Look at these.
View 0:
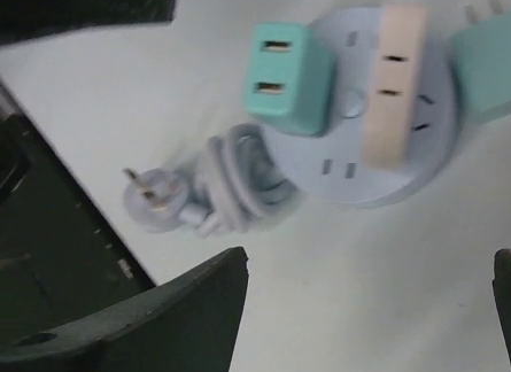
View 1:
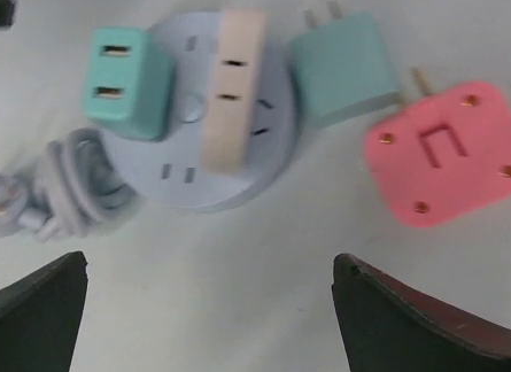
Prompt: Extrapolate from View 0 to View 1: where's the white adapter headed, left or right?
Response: left

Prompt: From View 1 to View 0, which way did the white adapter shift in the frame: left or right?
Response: right

